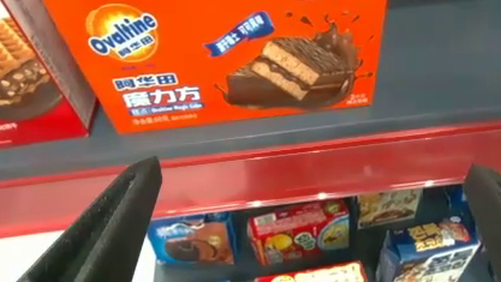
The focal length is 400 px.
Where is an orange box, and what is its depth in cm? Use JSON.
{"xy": [202, 49], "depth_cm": 21.9}
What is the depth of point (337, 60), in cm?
23.1
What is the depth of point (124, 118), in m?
0.260
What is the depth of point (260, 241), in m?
0.621
